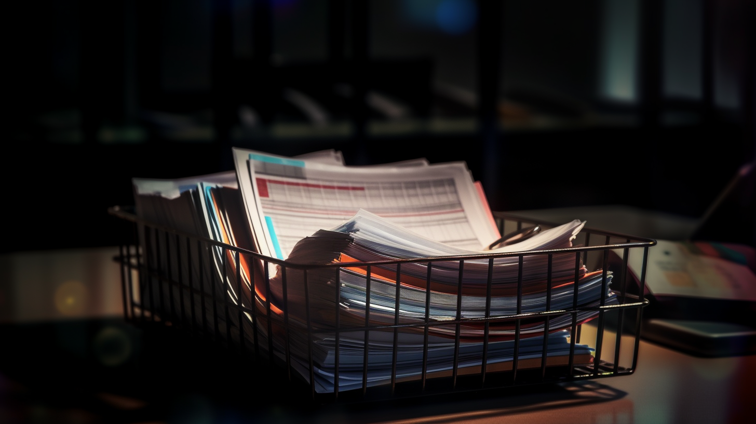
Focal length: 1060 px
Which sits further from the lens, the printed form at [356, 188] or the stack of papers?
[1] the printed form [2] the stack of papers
1
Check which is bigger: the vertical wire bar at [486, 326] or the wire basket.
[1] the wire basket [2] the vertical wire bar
1
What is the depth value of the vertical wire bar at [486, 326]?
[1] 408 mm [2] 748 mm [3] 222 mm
2
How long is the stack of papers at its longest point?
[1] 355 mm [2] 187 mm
1
